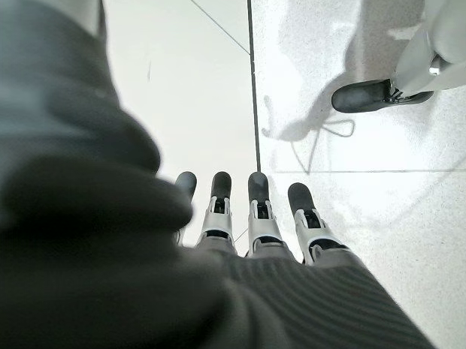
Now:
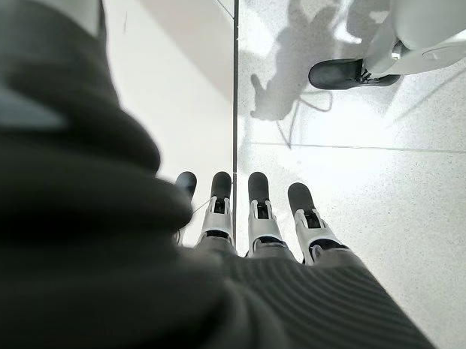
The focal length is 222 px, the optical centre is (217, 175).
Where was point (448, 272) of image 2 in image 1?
out of view
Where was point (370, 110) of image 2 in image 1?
[405, 131]
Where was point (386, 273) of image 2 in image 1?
[446, 314]
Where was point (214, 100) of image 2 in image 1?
[235, 133]
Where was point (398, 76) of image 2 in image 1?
[431, 93]
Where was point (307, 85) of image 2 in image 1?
[331, 110]
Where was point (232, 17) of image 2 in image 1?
[248, 53]
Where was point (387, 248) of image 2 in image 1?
[445, 285]
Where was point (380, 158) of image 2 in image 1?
[424, 182]
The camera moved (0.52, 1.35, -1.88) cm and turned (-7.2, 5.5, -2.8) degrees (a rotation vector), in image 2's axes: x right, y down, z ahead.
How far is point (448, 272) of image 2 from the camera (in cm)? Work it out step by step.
Match in image 1: out of view, so can't triangulate
Estimated depth ~ 54.0 cm
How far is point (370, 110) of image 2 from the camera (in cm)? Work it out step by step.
Match in image 1: (405, 131)
Lens distortion: small
Without the rotation = (405, 131) rotated by (7.2, -5.5, 2.8) degrees = (378, 114)
Disparity in x = 378 - 370 = 8 px, too small to triangulate
Estimated depth ~ 51.9 cm
